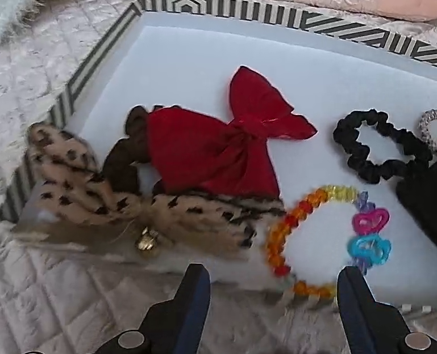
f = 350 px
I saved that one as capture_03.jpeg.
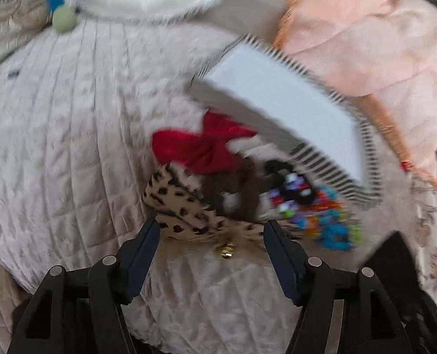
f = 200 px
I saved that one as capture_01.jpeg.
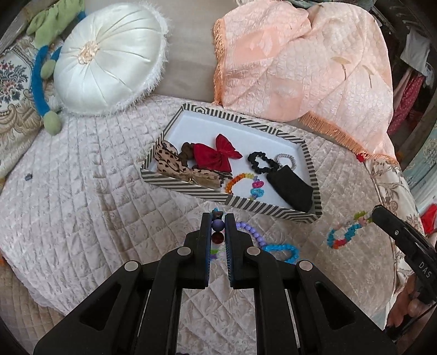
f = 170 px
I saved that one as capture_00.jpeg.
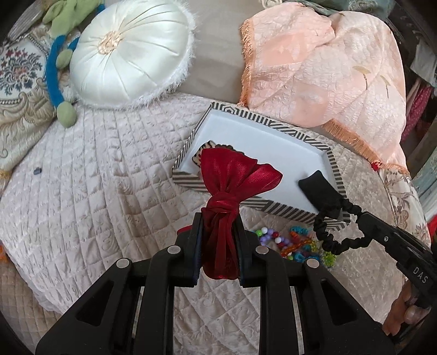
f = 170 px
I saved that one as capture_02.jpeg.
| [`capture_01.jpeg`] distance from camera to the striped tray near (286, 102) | 0.295 m |
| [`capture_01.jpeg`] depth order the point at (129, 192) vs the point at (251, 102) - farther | the point at (251, 102) |
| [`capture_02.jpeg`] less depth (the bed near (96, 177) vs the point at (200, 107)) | the bed near (96, 177) |
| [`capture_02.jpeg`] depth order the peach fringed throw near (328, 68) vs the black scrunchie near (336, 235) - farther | the peach fringed throw |
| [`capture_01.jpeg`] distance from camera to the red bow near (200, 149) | 0.168 m |
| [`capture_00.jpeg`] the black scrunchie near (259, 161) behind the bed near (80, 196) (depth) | 0.137 m |
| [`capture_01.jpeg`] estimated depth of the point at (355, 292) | 0.055 m |
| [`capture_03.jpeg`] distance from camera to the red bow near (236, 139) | 0.199 m |
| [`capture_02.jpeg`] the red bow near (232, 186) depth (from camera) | 0.118 m |
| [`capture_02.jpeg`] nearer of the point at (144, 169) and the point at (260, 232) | the point at (260, 232) |
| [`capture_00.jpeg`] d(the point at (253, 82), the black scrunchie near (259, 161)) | 0.244 m |
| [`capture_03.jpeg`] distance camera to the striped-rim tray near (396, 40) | 0.258 m |
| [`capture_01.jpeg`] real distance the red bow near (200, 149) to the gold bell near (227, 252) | 0.091 m |
